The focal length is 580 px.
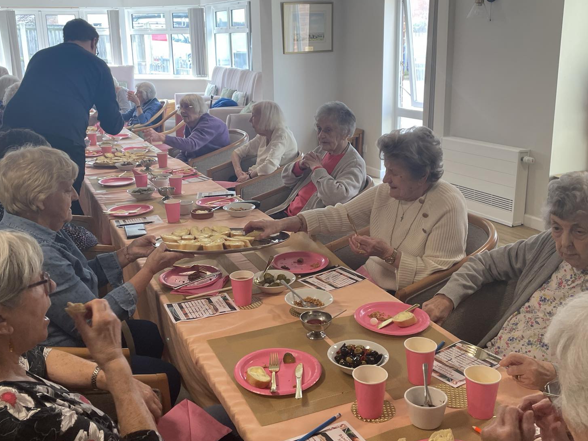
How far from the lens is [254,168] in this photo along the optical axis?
415 centimetres

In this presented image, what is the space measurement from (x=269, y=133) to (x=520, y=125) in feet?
7.61

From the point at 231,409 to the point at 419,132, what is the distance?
142 cm

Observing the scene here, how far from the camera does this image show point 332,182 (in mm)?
2982

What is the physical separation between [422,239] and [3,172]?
154cm

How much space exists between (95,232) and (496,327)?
7.81ft

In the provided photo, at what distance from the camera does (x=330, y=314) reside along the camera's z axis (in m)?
1.75

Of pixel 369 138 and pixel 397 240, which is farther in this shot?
pixel 369 138

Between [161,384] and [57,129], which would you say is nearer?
[161,384]

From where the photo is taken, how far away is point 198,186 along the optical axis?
11.0ft

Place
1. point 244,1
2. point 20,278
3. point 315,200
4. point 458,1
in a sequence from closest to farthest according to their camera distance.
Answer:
point 20,278, point 315,200, point 458,1, point 244,1

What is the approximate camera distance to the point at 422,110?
649 cm

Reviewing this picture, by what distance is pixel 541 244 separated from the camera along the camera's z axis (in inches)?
77.3

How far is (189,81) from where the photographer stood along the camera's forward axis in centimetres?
1138

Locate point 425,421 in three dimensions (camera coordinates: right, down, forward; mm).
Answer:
(275, 419, 1236)

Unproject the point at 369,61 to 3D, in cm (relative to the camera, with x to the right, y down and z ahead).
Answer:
(91, -191, 689)

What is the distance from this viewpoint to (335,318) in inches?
69.4

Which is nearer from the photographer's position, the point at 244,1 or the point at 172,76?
the point at 244,1

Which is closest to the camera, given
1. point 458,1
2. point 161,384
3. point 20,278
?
point 20,278

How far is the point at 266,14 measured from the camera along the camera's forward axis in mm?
7073

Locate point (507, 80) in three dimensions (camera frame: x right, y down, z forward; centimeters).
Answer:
(187, -123, 505)

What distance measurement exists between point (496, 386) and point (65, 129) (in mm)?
2995

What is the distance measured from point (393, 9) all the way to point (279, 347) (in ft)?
19.0
